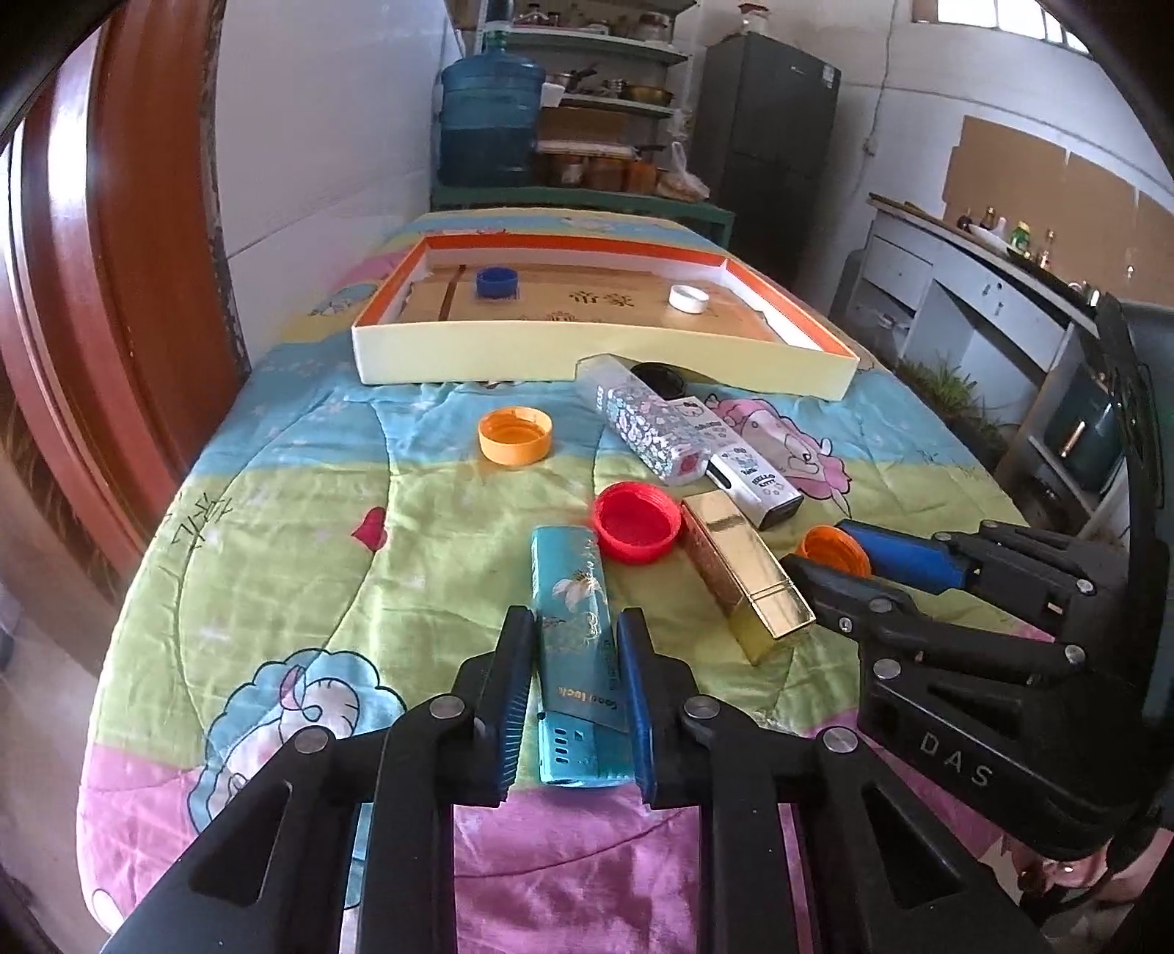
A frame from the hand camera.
Q: What gripper opening do I need for the red plastic bottle cap at (637, 518)?
1) 1.6 centimetres 2) 0.9 centimetres 3) 3.0 centimetres 4) 0.5 centimetres
A: 3
